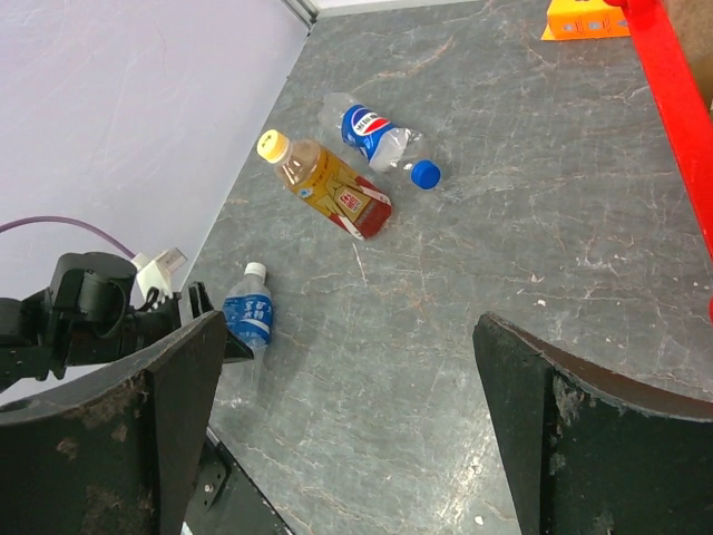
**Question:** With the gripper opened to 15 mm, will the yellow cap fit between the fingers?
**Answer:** No

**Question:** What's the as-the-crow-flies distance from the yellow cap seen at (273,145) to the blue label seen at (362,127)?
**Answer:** 158 mm

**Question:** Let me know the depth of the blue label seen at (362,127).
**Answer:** 551 mm

